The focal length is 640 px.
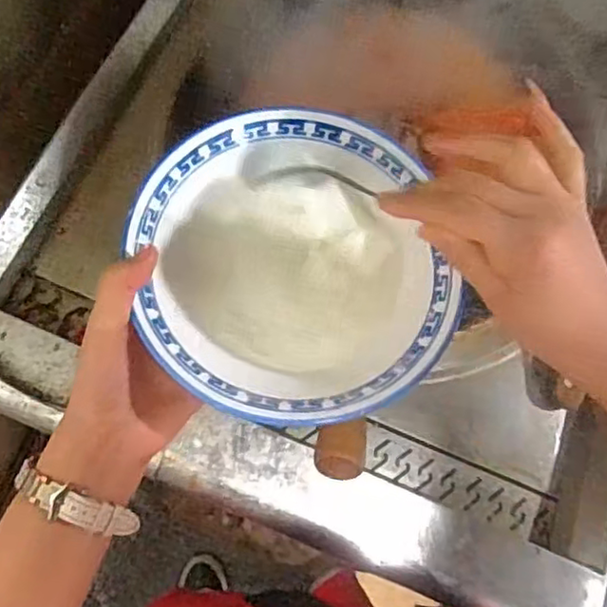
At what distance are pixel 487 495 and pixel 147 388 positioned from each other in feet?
1.470

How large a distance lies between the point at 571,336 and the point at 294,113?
21.4 cm

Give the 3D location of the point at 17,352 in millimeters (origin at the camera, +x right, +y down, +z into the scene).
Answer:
(-281, 48, 633)

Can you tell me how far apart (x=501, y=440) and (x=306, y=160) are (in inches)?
17.47

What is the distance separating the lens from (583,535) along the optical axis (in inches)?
26.53

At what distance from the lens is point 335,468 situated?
1.504 feet

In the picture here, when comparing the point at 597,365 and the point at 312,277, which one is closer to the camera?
the point at 597,365

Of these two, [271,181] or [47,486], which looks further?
[271,181]

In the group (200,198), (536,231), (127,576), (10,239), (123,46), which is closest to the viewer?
(536,231)

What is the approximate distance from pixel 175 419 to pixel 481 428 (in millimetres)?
437

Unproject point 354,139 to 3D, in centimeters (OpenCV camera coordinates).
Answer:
(3.3, -10.6, 41.0)

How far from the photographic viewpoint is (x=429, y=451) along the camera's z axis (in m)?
0.703

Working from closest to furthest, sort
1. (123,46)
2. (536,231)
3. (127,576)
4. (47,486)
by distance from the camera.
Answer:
(536,231) < (47,486) < (127,576) < (123,46)

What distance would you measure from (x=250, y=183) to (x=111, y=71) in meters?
0.452

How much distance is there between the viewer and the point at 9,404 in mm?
632

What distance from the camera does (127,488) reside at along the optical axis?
0.369m

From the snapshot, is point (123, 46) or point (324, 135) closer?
point (324, 135)

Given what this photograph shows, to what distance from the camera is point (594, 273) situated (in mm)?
328

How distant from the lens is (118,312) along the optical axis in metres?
0.351

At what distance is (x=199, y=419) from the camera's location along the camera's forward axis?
638 millimetres

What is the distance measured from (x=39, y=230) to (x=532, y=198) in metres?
0.564

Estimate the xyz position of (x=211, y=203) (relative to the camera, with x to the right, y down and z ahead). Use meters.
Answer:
(-0.059, -0.064, 0.406)

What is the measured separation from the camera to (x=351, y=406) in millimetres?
357
